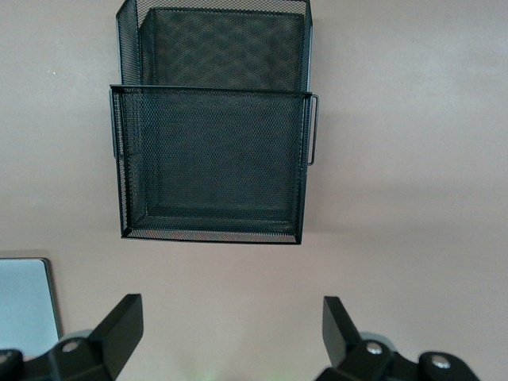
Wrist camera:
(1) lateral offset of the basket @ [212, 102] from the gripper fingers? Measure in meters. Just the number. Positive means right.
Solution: -0.059
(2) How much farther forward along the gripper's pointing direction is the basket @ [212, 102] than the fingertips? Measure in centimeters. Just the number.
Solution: 37.1
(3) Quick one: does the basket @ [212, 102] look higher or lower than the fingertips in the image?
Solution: higher
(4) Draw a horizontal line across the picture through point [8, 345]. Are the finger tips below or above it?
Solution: above
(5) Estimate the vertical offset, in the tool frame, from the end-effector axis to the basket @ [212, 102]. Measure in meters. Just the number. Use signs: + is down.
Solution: -0.167
